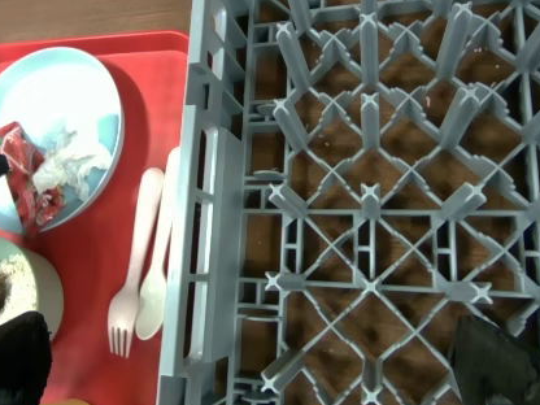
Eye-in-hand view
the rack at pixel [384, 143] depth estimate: 12.3 inches
